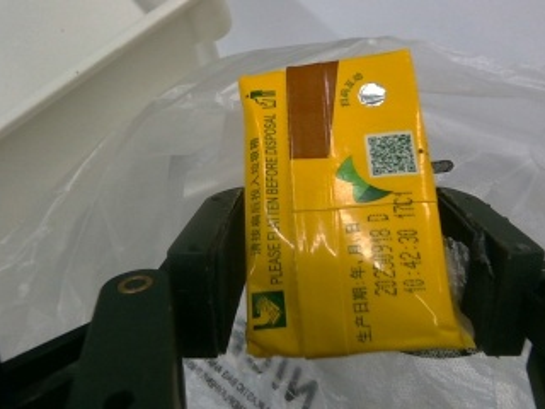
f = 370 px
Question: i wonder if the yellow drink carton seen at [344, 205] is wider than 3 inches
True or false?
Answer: false

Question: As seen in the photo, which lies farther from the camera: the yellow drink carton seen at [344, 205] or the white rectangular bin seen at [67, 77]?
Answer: It would be the white rectangular bin.

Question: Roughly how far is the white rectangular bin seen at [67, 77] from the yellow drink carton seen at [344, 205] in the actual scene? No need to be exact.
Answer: roughly 11 centimetres

